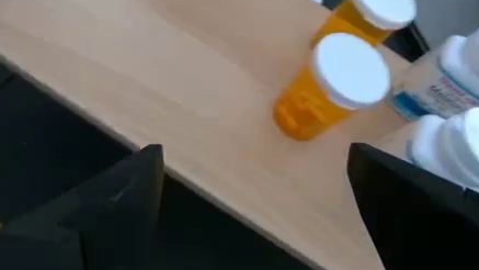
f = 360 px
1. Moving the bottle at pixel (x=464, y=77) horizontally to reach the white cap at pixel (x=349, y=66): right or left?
left
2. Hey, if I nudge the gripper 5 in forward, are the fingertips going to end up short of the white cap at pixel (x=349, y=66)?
no
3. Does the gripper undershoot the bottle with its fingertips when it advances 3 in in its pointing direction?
yes
